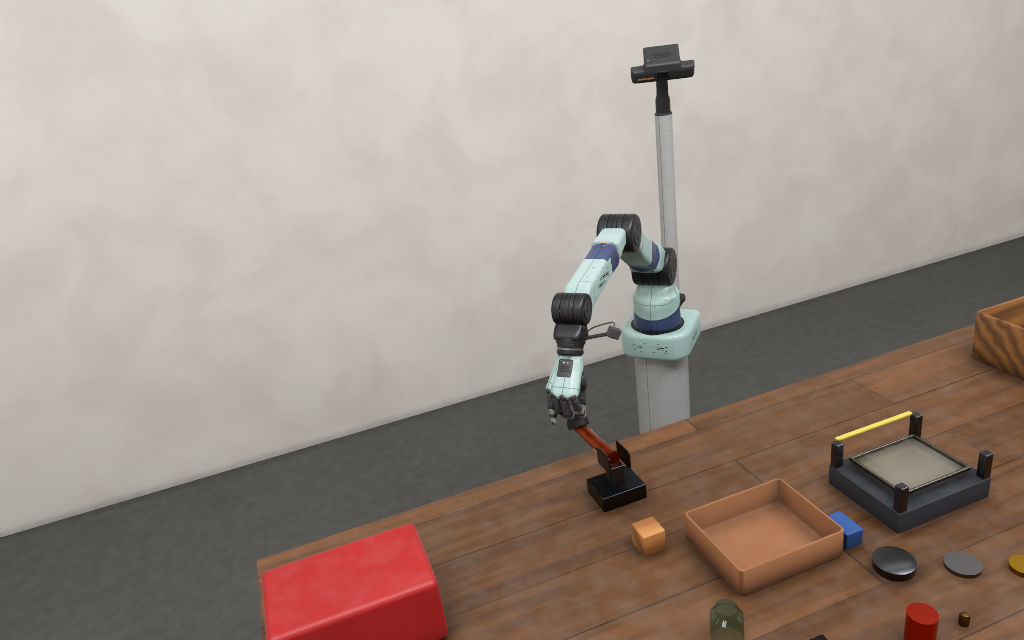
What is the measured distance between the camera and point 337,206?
10.334 ft

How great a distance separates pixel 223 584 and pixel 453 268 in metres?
1.589

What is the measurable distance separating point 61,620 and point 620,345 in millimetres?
2648

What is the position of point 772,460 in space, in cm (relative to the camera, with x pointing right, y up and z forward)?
(56.5, -30.5, 163.0)

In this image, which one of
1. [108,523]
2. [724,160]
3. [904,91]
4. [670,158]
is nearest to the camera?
[670,158]

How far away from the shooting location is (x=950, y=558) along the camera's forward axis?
1.302 metres

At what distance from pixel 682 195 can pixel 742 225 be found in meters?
0.420

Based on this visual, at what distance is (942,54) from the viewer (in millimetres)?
3976

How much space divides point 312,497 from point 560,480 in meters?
1.758

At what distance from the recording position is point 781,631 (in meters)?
1.217

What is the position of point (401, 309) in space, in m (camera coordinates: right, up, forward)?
(-0.501, 0.048, 3.405)

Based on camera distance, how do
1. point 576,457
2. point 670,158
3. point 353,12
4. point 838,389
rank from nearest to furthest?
point 576,457 → point 838,389 → point 670,158 → point 353,12

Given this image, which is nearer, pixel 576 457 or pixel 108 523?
pixel 576 457

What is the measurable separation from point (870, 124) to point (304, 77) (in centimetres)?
289.6

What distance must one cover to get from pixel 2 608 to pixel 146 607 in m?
0.576

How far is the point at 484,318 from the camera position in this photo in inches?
140.41

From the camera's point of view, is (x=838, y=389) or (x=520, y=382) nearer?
(x=838, y=389)

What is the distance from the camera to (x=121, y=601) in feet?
8.776

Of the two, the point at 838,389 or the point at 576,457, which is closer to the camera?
the point at 576,457

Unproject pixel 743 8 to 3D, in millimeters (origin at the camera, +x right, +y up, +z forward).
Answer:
(1075, 1446, 3487)

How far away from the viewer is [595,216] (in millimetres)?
3587

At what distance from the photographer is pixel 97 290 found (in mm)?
2938

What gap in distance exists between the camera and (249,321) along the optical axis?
3.185 m
